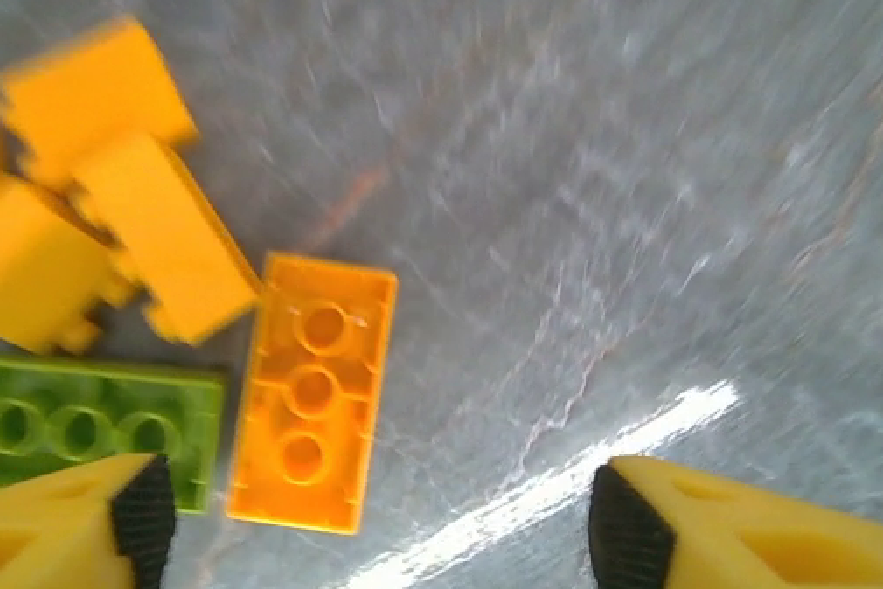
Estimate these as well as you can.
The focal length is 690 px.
**Which direction, right or left as seen in the image, should the orange lego seen at (320, 338) be nudged to get it closer to the lime green lego seen at (25, 416)?**
left

**Which way, right or left, would the orange lego seen at (320, 338) travel in the picture if someone kicked it straight away from the lime green lego seen at (25, 416)?**
right

